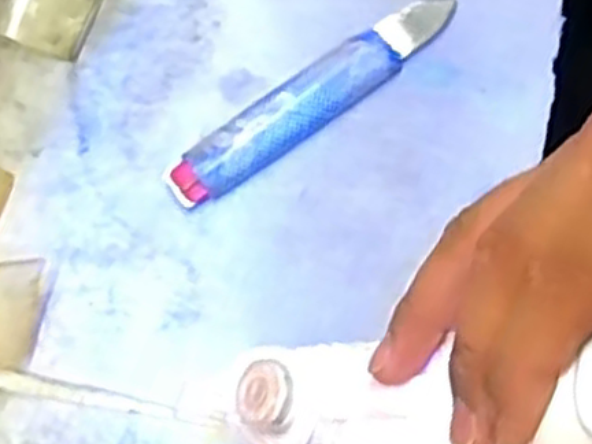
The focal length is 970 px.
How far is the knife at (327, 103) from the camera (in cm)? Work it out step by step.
Opposite edges: (173, 195), (455, 0)
True size across the view ≈ 16.8 cm
Size in the image = √((455 − 173)² + (195 − 0)²) = 343 px
Distance from the camera = focal length × true size ÷ size in the image = 970 × 16.8 ÷ 343 = 47.5 cm
